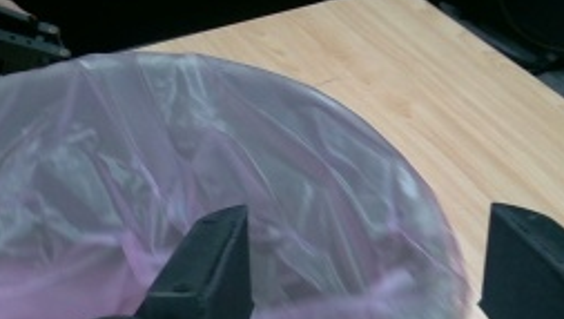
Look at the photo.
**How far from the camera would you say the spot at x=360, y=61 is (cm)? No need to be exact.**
It's 58 cm away.

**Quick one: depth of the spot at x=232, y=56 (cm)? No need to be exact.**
59 cm from the camera.

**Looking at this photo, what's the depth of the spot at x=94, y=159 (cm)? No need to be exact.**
The spot at x=94, y=159 sits about 21 cm away.

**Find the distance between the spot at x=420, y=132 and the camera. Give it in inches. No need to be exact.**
I'd say 19 in.

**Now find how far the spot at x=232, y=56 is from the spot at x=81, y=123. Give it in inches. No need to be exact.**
Roughly 15 in.

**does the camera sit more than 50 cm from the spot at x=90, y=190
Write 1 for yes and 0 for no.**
0

